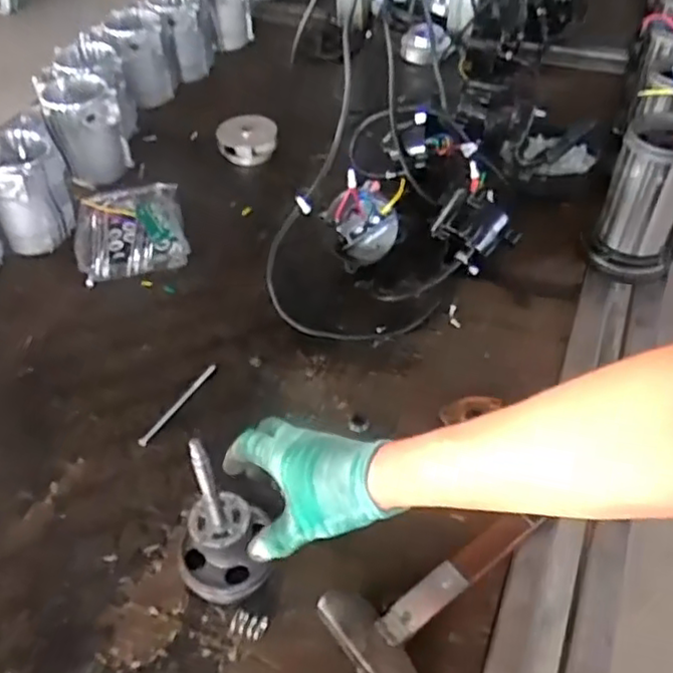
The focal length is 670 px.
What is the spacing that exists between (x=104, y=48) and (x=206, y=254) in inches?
17.36

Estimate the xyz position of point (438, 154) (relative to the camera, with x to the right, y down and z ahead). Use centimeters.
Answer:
(14.9, -26.7, 98.0)

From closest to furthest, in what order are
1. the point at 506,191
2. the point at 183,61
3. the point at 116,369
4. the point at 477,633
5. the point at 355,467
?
the point at 355,467
the point at 477,633
the point at 116,369
the point at 506,191
the point at 183,61

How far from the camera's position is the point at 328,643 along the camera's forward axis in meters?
0.558

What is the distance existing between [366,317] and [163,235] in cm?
31.2

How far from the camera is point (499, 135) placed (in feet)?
3.466

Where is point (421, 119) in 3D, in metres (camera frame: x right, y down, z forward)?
(0.121, -0.311, 0.958)

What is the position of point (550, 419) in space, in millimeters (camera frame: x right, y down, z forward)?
(136, 53, 426)

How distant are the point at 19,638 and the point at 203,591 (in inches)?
6.23

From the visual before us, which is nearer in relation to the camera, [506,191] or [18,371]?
[18,371]

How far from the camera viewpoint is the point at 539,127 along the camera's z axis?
3.420 feet

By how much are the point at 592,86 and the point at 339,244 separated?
0.558 meters

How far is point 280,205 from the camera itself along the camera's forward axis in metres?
0.919

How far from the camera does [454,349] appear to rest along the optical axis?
78.5 cm

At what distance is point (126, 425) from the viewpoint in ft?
2.379

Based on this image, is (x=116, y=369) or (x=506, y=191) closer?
(x=116, y=369)

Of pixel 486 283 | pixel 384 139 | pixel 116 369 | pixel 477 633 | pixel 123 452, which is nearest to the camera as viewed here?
pixel 477 633

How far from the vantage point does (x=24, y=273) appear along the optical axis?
0.926 metres

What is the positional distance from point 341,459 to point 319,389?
0.238 meters

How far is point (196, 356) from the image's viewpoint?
0.787m

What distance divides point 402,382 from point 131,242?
443 mm

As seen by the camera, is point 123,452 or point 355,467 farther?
point 123,452

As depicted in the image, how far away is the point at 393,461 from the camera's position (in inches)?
18.67
